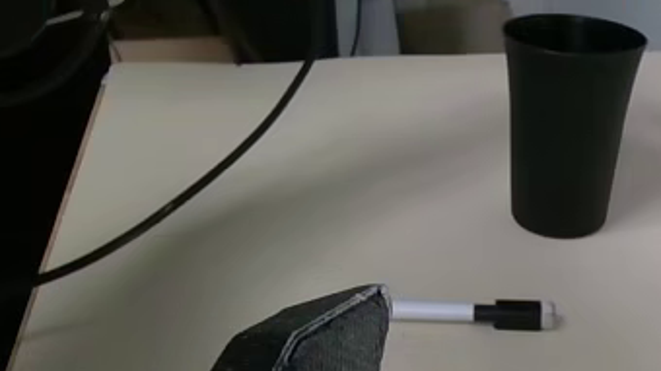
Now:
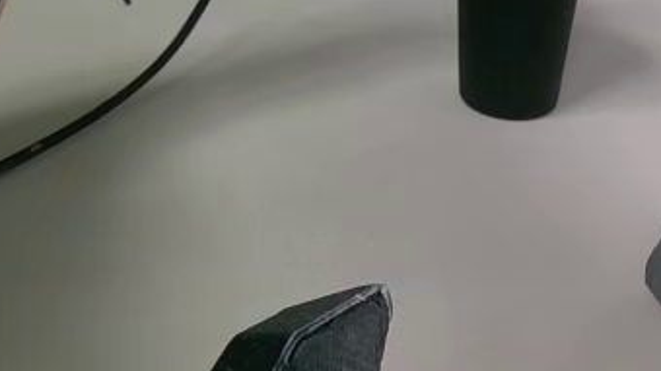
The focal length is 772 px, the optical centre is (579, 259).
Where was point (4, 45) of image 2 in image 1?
[88, 183]
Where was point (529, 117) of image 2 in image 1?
[580, 235]
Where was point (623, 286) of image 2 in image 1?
out of view
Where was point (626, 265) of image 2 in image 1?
out of view
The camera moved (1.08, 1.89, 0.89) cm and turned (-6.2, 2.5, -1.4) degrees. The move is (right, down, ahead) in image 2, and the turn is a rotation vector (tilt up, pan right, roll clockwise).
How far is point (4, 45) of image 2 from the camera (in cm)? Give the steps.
Same point in image 1: (88, 183)
Lens distortion: too large to triangulate
Depth by eye ≈ 42.4 cm
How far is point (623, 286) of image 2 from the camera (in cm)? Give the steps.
Same point in image 1: out of view, so can't triangulate
Depth by eye ≈ 33.9 cm
